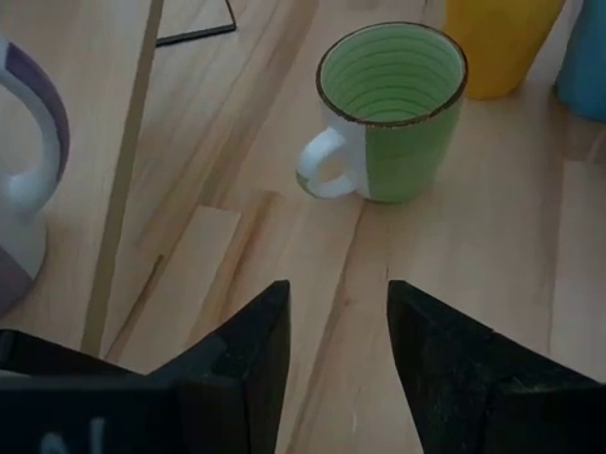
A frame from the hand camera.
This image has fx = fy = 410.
the point at (124, 226) to the point at (600, 367) straight line (centimetres) = 35.3
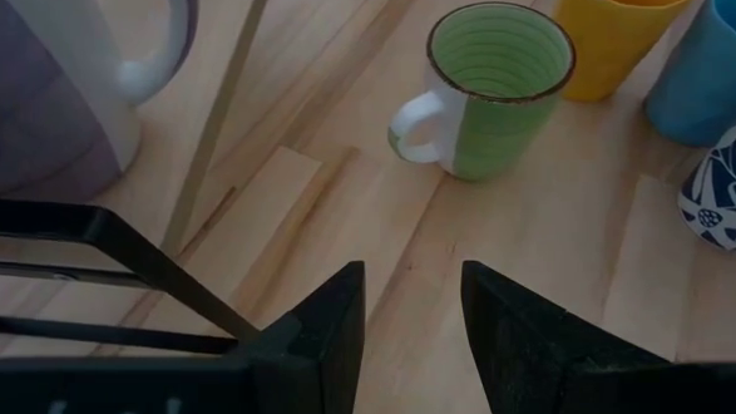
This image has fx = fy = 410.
the point at (380, 53) to the point at (507, 31) straight line (centimetres) = 15.1
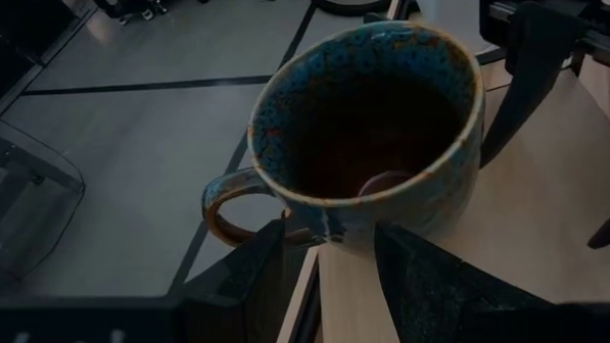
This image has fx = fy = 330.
the point at (60, 38) to the point at (111, 104) straight line (centimetres) = 185.9
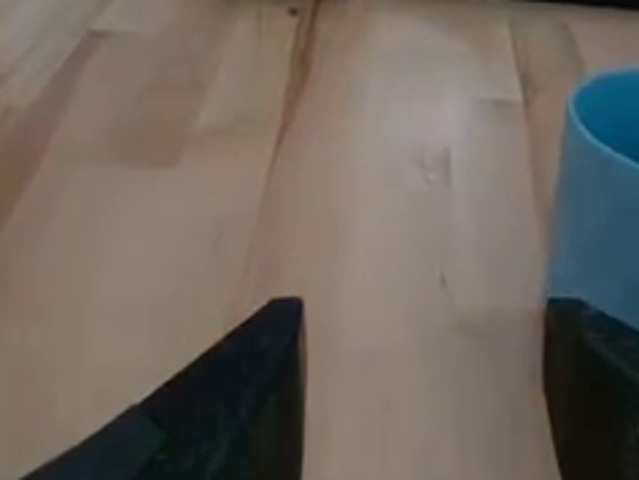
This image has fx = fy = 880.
the point at (260, 370) to the point at (424, 306) straight line (centimetres) = 28.9
